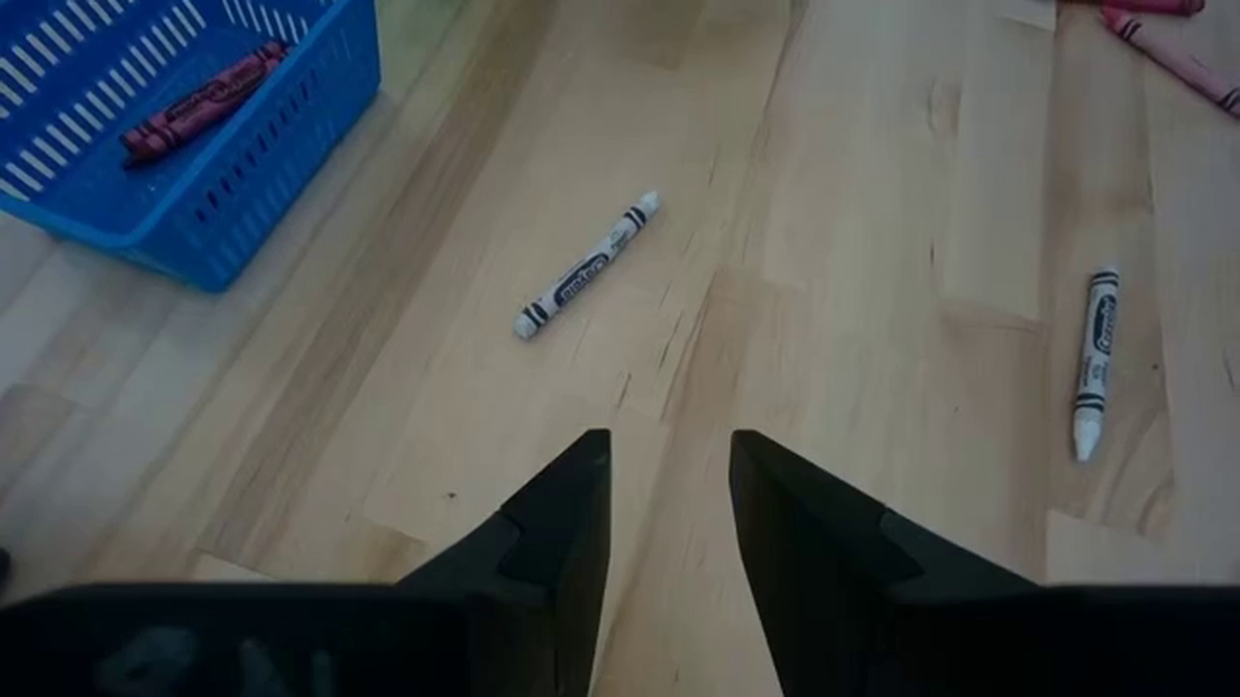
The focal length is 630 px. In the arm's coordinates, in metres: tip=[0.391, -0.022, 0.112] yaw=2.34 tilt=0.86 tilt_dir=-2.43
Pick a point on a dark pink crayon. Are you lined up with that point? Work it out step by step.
Dark pink crayon: at (1138, 35)
Where the gripper would land if lowered straight down: (634, 577)
Error right in the picture ≈ 0.271 m
Error up in the picture ≈ 0.275 m
Picture right, in the arm's axes = (cos(yaw), sin(yaw)) = (cos(2.34), sin(2.34)) = (-0.696, 0.718)
Picture up, in the arm's axes = (-sin(yaw), cos(yaw)) = (-0.718, -0.696)
Move = error right × picture right + error up × picture up = 0.271 × (-0.696, 0.718) + 0.275 × (-0.718, -0.696) = (-0.386, 0.003) m
New position = tip + move = (0.391, -0.022) + (-0.386, 0.003) = (0.005, -0.019) m
Length of the move = √((-0.386)² + 0.003²) = 0.386 m
Lined up (within 0.02 m)? 0.386 ≥ 0.02, so no
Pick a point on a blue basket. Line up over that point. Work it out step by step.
Blue basket: at (101, 57)
Where the gripper would land if lowered straight down: (634, 577)
Error right in the picture ≈ -0.222 m
Error up in the picture ≈ 0.197 m
Picture right, in the arm's axes = (cos(yaw), sin(yaw)) = (cos(2.34), sin(2.34)) = (-0.696, 0.718)
Picture up, in the arm's axes = (-sin(yaw), cos(yaw)) = (-0.718, -0.696)
Move = error right × picture right + error up × picture up = -0.222 × (-0.696, 0.718) + 0.197 × (-0.718, -0.696) = (0.013, -0.297) m
New position = tip + move = (0.391, -0.022) + (0.013, -0.297) = (0.404, -0.319) m
Length of the move = √(0.013² + (-0.297)²) = 0.297 m
Already lined up (within 0.02 m)? 0.297 ≥ 0.02, so no
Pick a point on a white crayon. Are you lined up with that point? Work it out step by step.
White crayon: at (545, 308)
Where the gripper would land if lowered straight down: (634, 577)
Error right in the picture ≈ -0.035 m
Error up in the picture ≈ 0.096 m
Picture right, in the arm's axes = (cos(yaw), sin(yaw)) = (cos(2.34), sin(2.34)) = (-0.696, 0.718)
Picture up, in the arm's axes = (-sin(yaw), cos(yaw)) = (-0.718, -0.696)
Move = error right × picture right + error up × picture up = -0.035 × (-0.696, 0.718) + 0.096 × (-0.718, -0.696) = (-0.045, -0.092) m
New position = tip + move = (0.391, -0.022) + (-0.045, -0.092) = (0.346, -0.114) m
Length of the move = √((-0.045)² + (-0.092)²) = 0.102 m
Lined up (within 0.02 m)? 0.102 ≥ 0.02, so no
